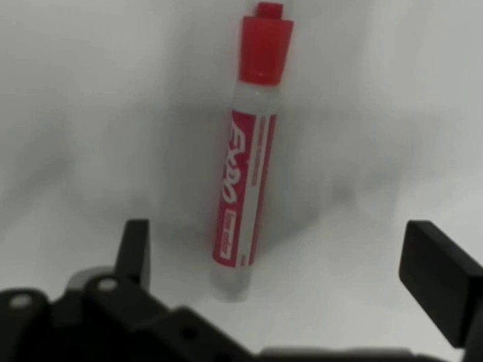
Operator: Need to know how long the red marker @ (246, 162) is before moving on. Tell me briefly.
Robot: 4.5 in or so.
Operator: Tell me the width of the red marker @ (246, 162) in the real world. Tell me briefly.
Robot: Approximately 0.6 in.
